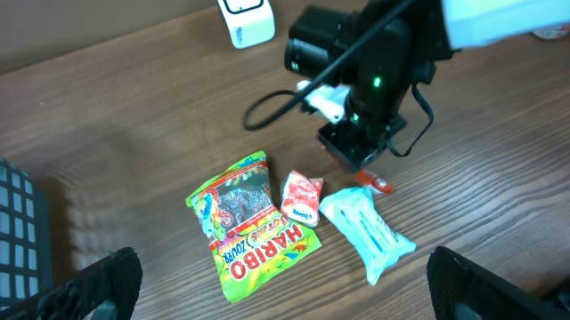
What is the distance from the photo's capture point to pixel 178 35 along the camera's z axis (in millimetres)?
598

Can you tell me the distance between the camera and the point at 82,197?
0.45m

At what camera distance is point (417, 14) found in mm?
194

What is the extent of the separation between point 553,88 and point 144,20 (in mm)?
798

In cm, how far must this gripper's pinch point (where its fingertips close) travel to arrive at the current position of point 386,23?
18.0

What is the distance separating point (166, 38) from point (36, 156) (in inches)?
12.65

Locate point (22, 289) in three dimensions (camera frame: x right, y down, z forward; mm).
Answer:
(-300, 147, 326)

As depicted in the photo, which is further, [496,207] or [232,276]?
[496,207]

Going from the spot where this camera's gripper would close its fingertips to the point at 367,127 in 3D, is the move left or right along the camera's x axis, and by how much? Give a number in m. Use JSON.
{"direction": "right", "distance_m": 0.089}

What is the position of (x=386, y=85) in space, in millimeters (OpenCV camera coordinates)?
(86, -64, 247)

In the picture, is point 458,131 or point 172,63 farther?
point 172,63

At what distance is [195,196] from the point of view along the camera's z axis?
16.06 inches

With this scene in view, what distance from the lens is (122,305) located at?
0.09 metres

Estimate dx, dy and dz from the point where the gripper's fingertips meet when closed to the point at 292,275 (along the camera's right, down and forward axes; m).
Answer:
(0.010, 0.123, 0.299)

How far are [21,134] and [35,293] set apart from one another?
309 mm

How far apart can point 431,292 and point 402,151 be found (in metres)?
0.41

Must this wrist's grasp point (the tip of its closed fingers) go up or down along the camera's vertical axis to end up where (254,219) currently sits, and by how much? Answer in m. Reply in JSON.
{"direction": "down", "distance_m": 0.045}

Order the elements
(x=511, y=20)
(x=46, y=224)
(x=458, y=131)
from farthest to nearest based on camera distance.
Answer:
(x=458, y=131), (x=46, y=224), (x=511, y=20)

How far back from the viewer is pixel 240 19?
1.728 ft

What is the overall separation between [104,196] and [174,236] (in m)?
0.14

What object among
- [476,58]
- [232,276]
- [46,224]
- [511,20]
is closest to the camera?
[511,20]

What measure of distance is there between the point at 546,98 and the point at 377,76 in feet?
1.53

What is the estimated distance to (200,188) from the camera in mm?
418

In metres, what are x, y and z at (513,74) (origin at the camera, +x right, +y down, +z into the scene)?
(0.423, -0.161, 0.532)

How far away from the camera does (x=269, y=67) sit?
55.4 cm

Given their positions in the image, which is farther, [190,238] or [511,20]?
[190,238]

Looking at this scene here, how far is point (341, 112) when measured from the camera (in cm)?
33.5
